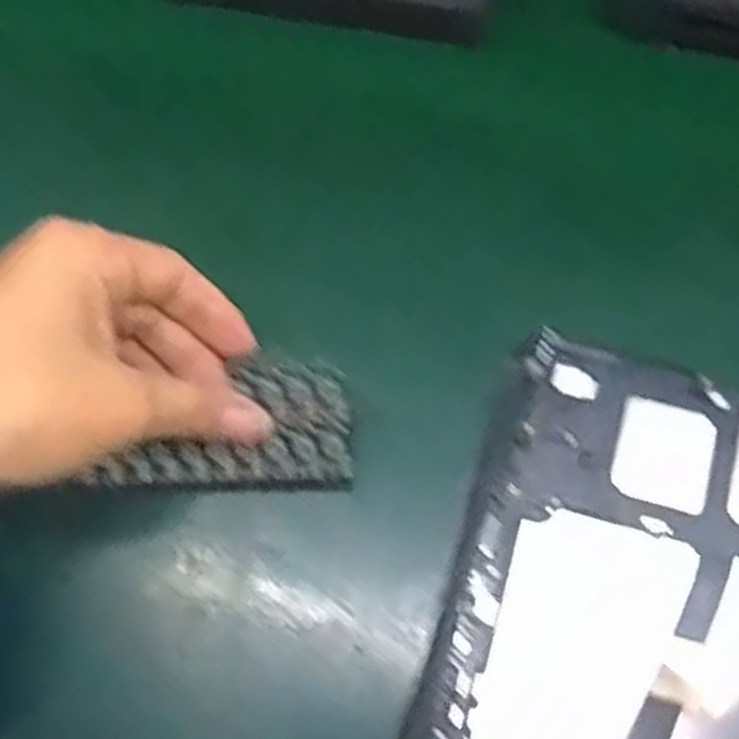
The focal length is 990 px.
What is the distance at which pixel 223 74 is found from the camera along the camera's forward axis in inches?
25.71

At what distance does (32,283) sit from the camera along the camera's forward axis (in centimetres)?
28.8

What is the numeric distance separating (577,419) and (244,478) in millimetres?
117

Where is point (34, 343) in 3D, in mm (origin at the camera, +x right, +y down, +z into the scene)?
(-95, -7, 278)

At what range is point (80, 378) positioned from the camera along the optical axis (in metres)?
0.28

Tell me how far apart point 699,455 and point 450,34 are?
0.670 feet

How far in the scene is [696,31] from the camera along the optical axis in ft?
1.33

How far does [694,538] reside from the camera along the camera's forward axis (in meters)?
0.32

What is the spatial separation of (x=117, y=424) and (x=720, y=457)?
0.636ft

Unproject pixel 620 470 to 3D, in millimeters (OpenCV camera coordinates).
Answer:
(82, 33, 325)

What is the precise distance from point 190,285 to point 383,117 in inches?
13.58

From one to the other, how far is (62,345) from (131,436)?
0.114 ft

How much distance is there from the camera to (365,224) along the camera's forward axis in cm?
65.9

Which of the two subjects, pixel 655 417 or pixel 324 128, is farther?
pixel 324 128

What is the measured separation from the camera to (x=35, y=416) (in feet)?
0.90

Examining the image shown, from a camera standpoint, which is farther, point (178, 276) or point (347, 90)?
point (347, 90)

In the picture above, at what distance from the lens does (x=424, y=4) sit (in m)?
0.41

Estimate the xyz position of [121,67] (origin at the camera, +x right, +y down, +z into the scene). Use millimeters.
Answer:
(-164, -199, 649)

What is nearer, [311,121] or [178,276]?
[178,276]

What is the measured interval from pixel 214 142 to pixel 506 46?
0.690ft

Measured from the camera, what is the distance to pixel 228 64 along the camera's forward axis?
0.65 m
